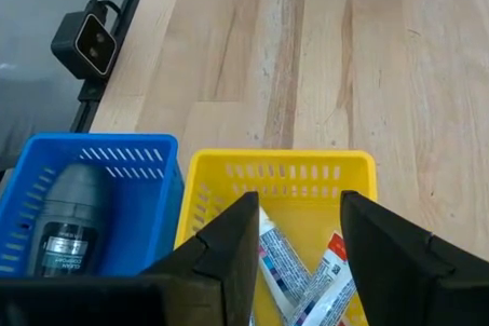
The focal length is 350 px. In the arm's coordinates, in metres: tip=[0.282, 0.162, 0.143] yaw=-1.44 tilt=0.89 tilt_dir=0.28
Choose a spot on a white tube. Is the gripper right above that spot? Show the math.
White tube: at (317, 316)
Where the gripper would land: (318, 270)
Offset right in the picture ≈ -0.002 m
Offset up in the picture ≈ -0.025 m
Picture right, in the arm's axes = (cos(yaw), sin(yaw)) = (cos(-1.44), sin(-1.44)) = (0.130, -0.991)
Picture up, in the arm's axes = (-sin(yaw), cos(yaw)) = (0.991, 0.130)
Move = offset right * picture right + offset up * picture up = -0.002 * (0.130, -0.991) + (-0.025) * (0.991, 0.130) = (-0.025, -0.001) m
New position = tip + move = (0.282, 0.162) + (-0.025, -0.001) = (0.257, 0.161) m
Distance to move = sqrt((-0.025)^2 + (-0.001)^2) = 0.025 m
Lined up (within 0.02 m)? 0.025 >= 0.02, so no
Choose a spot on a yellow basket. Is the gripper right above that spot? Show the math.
Yellow basket: at (298, 179)
Where the gripper would land: (318, 270)
Offset right in the picture ≈ -0.009 m
Offset up in the picture ≈ 0.058 m
Picture right, in the arm's axes = (cos(yaw), sin(yaw)) = (cos(-1.44), sin(-1.44)) = (0.130, -0.991)
Picture up, in the arm's axes = (-sin(yaw), cos(yaw)) = (0.991, 0.130)
Move = offset right * picture right + offset up * picture up = -0.009 * (0.130, -0.991) + 0.058 * (0.991, 0.130) = (0.056, 0.016) m
New position = tip + move = (0.282, 0.162) + (0.056, 0.016) = (0.338, 0.178) m
Distance to move = sqrt(0.056^2 + 0.016^2) = 0.058 m
Lined up (within 0.02 m)? 0.058 >= 0.02, so no
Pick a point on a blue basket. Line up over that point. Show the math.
Blue basket: at (137, 155)
Where the gripper would land: (318, 270)
Offset right in the picture ≈ -0.121 m
Offset up in the picture ≈ 0.079 m
Picture right, in the arm's axes = (cos(yaw), sin(yaw)) = (cos(-1.44), sin(-1.44)) = (0.130, -0.991)
Picture up, in the arm's axes = (-sin(yaw), cos(yaw)) = (0.991, 0.130)
Move = offset right * picture right + offset up * picture up = -0.121 * (0.130, -0.991) + 0.079 * (0.991, 0.130) = (0.063, 0.130) m
New position = tip + move = (0.282, 0.162) + (0.063, 0.130) = (0.345, 0.292) m
Distance to move = sqrt(0.063^2 + 0.130^2) = 0.144 m
Lined up before the move (within 0.02 m)? 0.144 >= 0.02, so no
